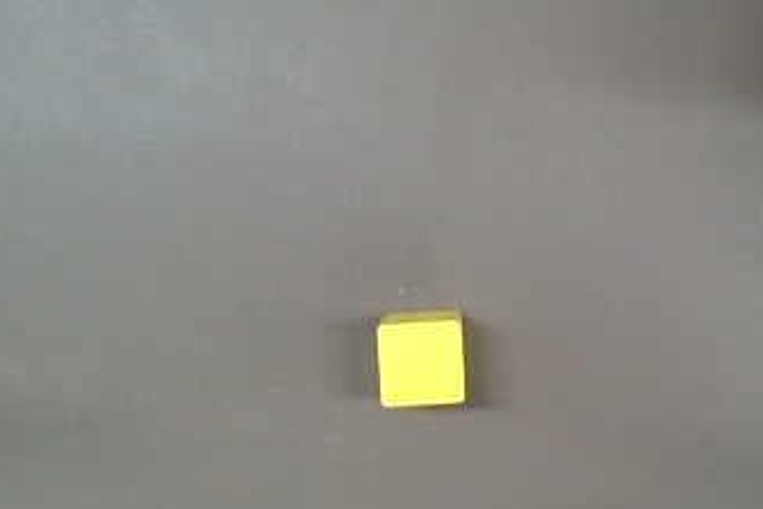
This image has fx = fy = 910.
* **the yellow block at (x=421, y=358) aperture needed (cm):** 5.3
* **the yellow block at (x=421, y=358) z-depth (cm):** 52.6
